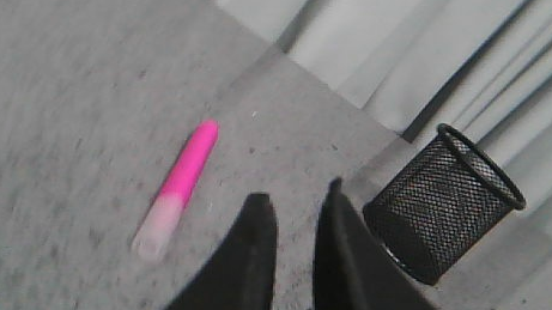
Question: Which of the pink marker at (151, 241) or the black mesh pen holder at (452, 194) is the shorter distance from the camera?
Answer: the pink marker

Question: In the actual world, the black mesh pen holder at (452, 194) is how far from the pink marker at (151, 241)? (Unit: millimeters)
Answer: 247 millimeters

